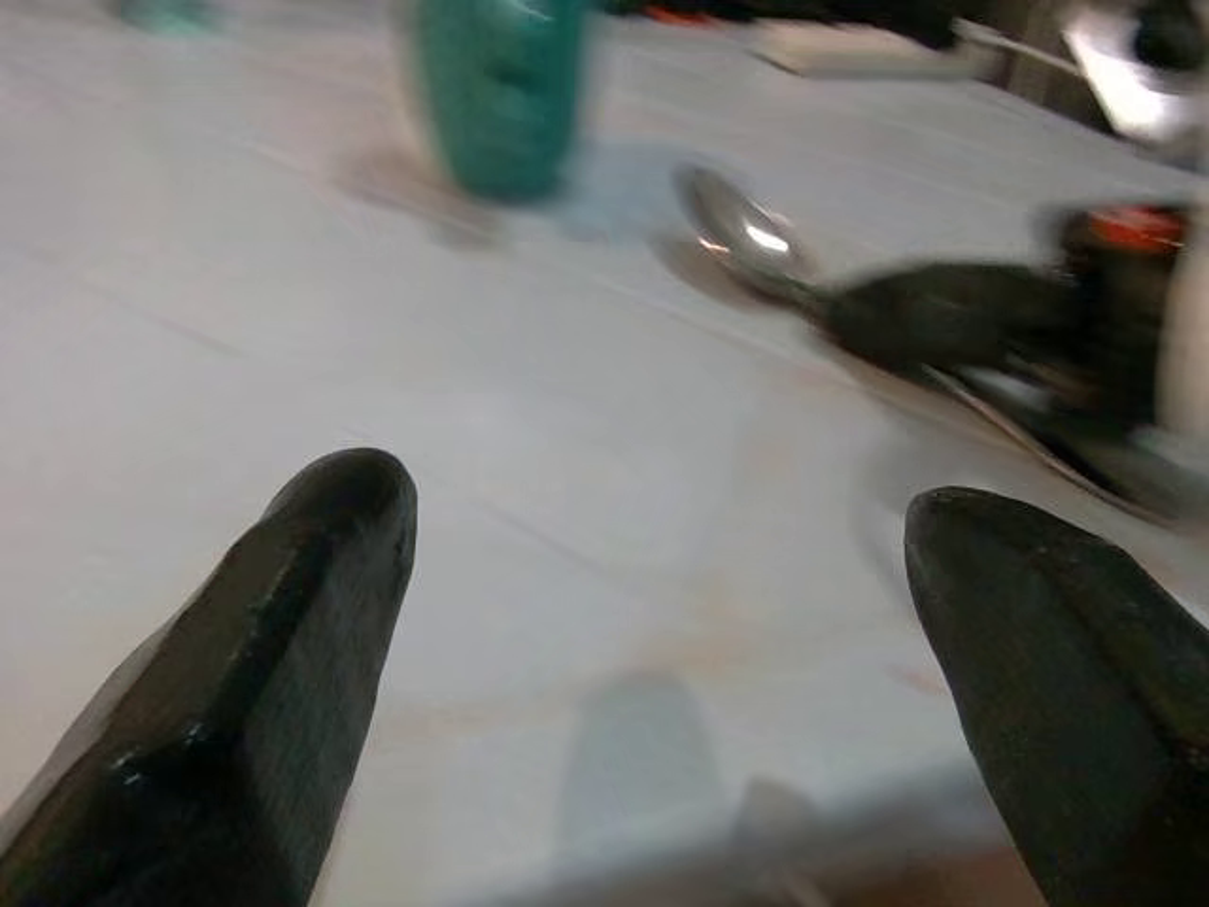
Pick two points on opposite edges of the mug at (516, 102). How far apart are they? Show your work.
True span: about 5.7 cm
Opposite edges: (422, 102), (577, 102)
Span in pixels = 577 - 422 = 155 px
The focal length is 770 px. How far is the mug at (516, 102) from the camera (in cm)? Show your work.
Distance from the camera = focal length * true span / span in pixels = 770 * 5.7 / 155 = 28.3 cm
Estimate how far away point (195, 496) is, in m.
0.17
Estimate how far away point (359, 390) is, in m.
0.21
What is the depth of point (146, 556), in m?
0.15
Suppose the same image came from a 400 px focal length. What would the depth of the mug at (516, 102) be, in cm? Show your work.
Distance from the camera = focal length * true span / span in pixels = 400 * 5.7 / 155 = 14.7 cm
